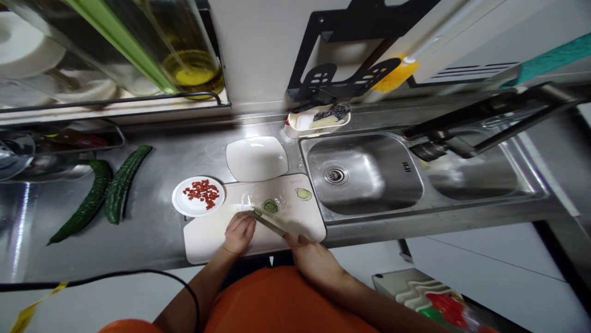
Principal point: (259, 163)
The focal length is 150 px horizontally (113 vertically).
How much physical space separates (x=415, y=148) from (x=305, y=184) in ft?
0.90

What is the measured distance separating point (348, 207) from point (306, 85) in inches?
24.04

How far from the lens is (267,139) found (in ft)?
1.47

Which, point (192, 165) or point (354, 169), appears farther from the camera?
point (354, 169)

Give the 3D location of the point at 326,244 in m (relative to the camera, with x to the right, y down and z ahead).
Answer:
(0.204, 0.328, 0.446)

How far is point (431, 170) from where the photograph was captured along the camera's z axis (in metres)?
0.63

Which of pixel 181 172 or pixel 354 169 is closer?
pixel 181 172

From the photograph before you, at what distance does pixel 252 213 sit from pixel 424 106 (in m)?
0.74

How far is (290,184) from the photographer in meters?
0.45

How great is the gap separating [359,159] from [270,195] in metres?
0.49

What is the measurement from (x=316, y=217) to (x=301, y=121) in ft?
1.22

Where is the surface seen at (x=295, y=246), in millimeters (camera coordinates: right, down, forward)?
(69, 213, 285)

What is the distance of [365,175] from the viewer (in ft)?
2.13

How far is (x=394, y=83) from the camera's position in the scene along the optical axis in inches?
12.29

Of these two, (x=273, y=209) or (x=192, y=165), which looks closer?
(x=273, y=209)

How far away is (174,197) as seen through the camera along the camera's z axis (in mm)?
419

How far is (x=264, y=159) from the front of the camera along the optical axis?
0.44m

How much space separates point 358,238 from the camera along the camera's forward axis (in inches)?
17.48

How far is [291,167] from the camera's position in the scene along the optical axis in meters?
0.46

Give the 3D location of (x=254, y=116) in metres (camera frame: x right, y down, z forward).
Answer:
(-0.017, -0.194, 0.455)

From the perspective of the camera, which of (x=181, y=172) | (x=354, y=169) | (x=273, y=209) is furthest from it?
(x=354, y=169)

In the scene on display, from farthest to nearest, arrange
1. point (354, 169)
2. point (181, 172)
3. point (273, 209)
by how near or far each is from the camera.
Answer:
point (354, 169) → point (181, 172) → point (273, 209)

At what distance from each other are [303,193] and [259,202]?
0.13m
